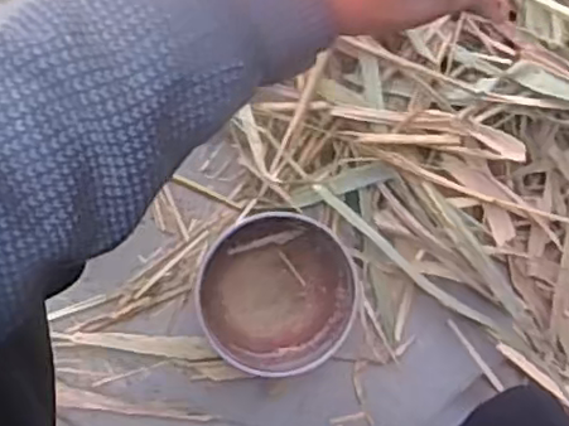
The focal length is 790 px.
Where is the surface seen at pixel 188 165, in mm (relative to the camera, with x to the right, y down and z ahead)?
(-102, -51, 842)

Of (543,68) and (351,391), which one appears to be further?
(351,391)

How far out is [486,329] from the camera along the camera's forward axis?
0.84 m

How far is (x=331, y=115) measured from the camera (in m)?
0.79

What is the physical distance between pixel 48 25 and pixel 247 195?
1.803 feet

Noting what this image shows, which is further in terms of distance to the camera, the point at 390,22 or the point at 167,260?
the point at 167,260

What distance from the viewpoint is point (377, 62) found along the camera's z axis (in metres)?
0.77

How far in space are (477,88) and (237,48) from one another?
0.50 m

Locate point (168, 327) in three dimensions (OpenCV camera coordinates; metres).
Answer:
(-0.124, 0.122, 0.842)

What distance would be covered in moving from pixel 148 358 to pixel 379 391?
254mm

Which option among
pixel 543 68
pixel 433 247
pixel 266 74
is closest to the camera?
pixel 266 74

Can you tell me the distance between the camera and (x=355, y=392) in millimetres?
865

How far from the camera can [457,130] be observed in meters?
0.77

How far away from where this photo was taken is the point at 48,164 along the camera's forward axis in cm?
29.0

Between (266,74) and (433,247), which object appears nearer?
(266,74)

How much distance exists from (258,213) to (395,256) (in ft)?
0.51

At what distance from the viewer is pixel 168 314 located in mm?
841

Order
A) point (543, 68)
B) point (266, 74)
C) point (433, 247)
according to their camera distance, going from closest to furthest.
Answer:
point (266, 74) < point (543, 68) < point (433, 247)

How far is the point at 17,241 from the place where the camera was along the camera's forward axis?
0.950 feet

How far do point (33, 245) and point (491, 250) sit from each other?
2.040 ft

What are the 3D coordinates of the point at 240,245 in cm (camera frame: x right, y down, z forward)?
(-4.5, 3.3, 81.1)

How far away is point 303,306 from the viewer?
839 mm

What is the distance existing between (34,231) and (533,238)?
67.1cm
